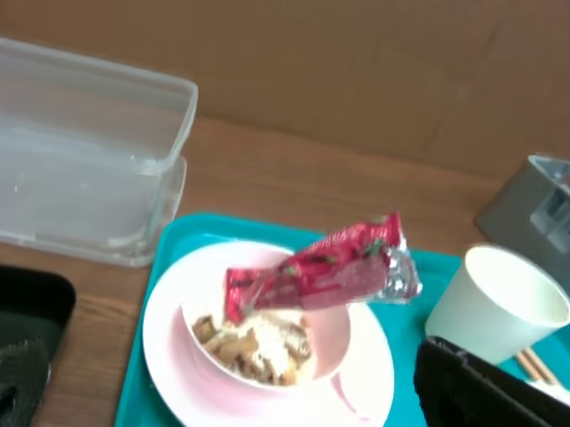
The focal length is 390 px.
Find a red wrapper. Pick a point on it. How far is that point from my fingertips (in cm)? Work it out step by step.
Where the fingertips would meet: pixel (228, 351), depth ≈ 9.5 cm
Red wrapper: pixel (354, 267), depth ≈ 24.1 cm
Forward = object depth - fingertip depth = 24.1 - 9.5 = 14.6 cm
Right of the fingertips ≈ 7.7 cm
Down from the fingertips ≈ -0.1 cm
Distance = √(forward² + right² + down²) = √(14.6² + 7.7² + (-0.1)²) = 16.5 cm
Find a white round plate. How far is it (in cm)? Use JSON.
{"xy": [206, 401], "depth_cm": 24.7}
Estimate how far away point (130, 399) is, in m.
0.236
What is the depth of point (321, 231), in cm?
42.9
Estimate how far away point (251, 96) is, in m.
0.582
